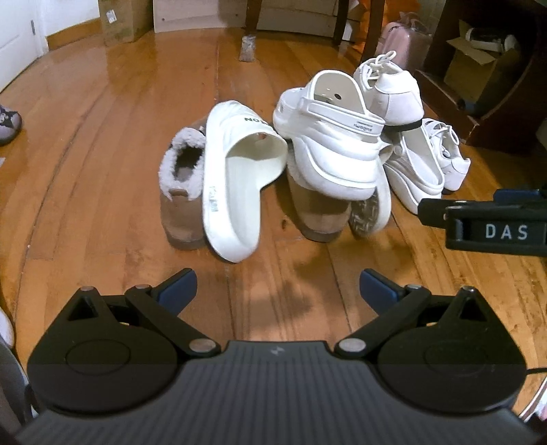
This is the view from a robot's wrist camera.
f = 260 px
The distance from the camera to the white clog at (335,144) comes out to 25.3 centimetres.
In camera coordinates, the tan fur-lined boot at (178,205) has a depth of 26.2 centimetres.
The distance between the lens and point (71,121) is 46.4 centimetres.
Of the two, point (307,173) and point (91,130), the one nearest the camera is point (307,173).
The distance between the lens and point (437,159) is 43.2 centimetres.
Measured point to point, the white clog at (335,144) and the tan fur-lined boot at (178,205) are 17.8 centimetres apart.
